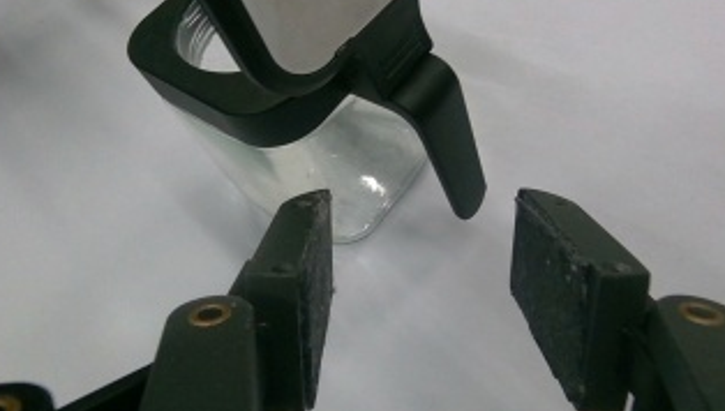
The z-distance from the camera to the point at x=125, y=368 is 19.6 cm.
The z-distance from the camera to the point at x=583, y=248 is 7.8 cm.
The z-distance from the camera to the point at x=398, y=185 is 20.5 cm.
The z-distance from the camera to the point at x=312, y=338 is 8.0 cm.
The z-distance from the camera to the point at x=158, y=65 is 14.9 cm.
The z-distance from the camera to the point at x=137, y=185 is 24.8 cm.
